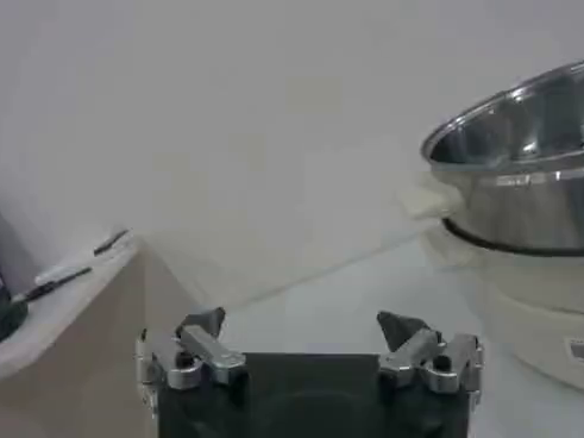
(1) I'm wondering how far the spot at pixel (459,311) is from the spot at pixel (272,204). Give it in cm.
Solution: 36.2 cm
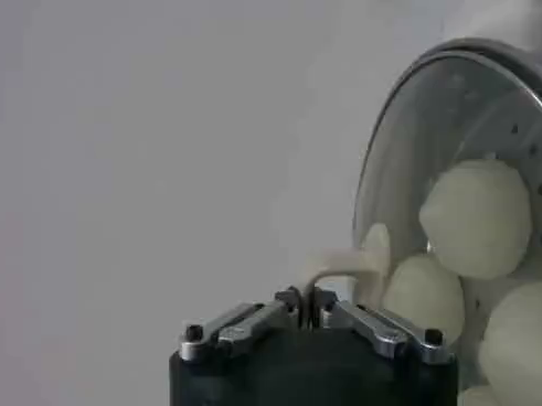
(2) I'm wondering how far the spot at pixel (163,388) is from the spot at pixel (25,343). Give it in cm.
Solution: 20.6 cm
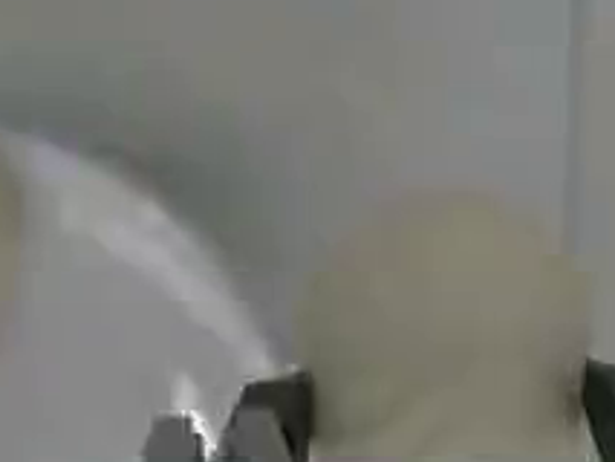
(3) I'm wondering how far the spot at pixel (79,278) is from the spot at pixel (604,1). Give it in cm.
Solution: 27.8 cm
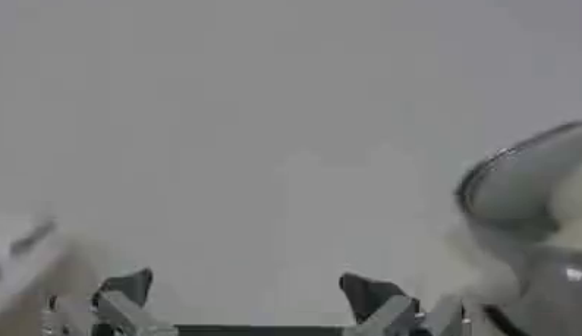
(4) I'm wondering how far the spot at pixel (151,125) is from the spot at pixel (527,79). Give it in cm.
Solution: 43.6 cm
